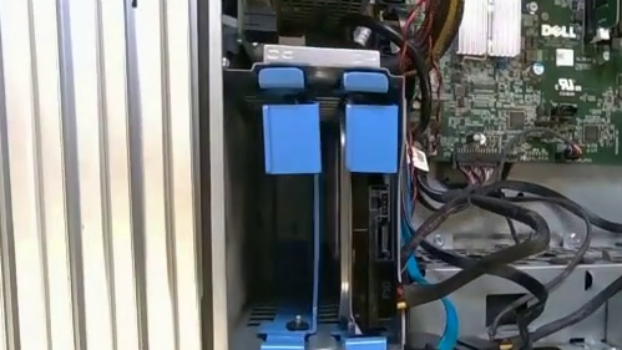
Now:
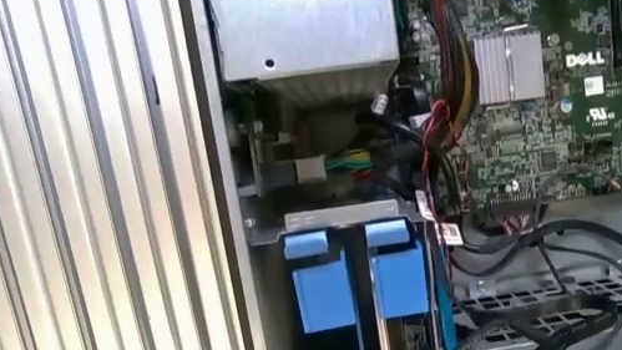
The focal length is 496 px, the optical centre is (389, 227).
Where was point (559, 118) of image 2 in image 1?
[530, 82]
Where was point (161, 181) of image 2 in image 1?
[125, 79]
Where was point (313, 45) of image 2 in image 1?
out of view
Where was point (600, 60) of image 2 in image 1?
[572, 34]
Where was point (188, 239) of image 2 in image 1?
[144, 144]
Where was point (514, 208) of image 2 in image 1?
[479, 160]
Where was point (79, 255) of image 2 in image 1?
[19, 142]
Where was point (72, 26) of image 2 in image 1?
out of view
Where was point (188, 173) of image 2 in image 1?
[156, 76]
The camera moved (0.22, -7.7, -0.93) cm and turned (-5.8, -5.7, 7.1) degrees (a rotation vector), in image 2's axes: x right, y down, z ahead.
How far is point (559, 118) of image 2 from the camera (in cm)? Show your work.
Match in image 1: (530, 82)
Lens distortion: small
With the camera's turn undone = (530, 82) rotated by (5.8, 5.7, -7.1) degrees = (568, -1)
Disparity in y = -1 - 118 = -119 px
Pixels from centre = -1 - 227 = -228 px
Depth = (focal length * move down - pixels from centre * move ahead) / disparity = (496 * (-7.7) - (-228) * (-0.93)) / (-119) = (-3819.2 - 212.04) / (-119) = -4031.24 / (-119) = 33.9 cm
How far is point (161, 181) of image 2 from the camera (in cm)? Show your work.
Match in image 1: (125, 79)
Lens distortion: small
With the camera's turn undone = (125, 79) rotated by (5.8, 5.7, -7.1) degrees = (159, 62)
Disparity in y = 62 - 181 = -119 px
Pixels from centre = 62 - 227 = -165 px
Depth = (focal length * move down - pixels from centre * move ahead) / disparity = (496 * (-7.7) - (-165) * (-0.93)) / (-119) = (-3819.2 - 153.45) / (-119) = -3972.65 / (-119) = 33.4 cm
